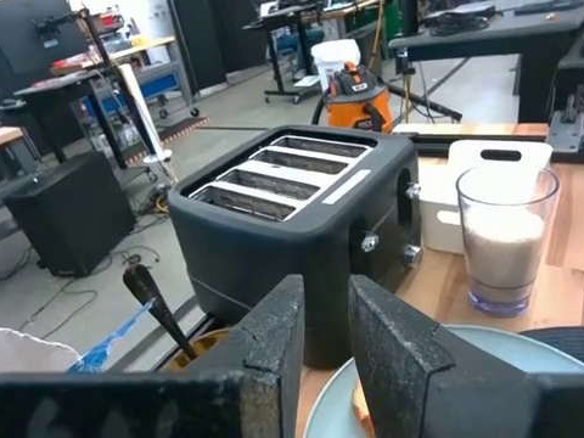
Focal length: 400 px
farther from camera (the point at 111,265 vs the point at 263,141) ... point at 111,265
the point at 121,320 camera range (metres) ... 1.84
the point at 46,312 distance from viewpoint (metres) ... 2.03
dist the point at 46,312 to the point at 263,141 (metres) ... 2.03
the point at 231,60 distance to camera (metres) ... 5.55
viewer distance to the point at 256,319 (metres) ... 0.08
